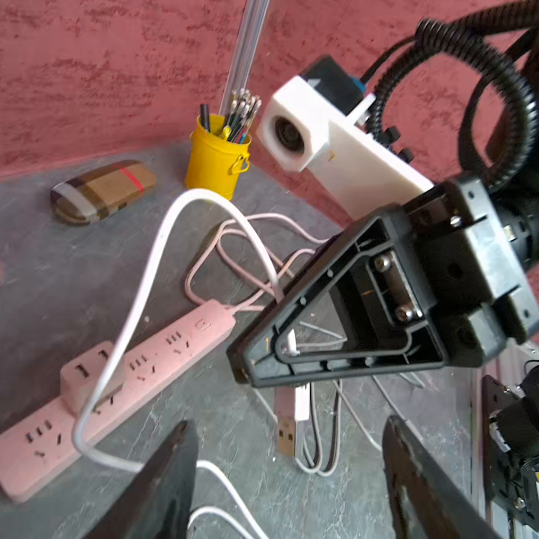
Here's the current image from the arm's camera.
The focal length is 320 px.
Is the matte pink power strip at pixel <28, 454> in the direction the gripper goes when it moves right in the camera image?
=> no
In the camera's view, which direction should the gripper travel to reach the matte pink power strip at pixel <28, 454>, left or right?
=> left
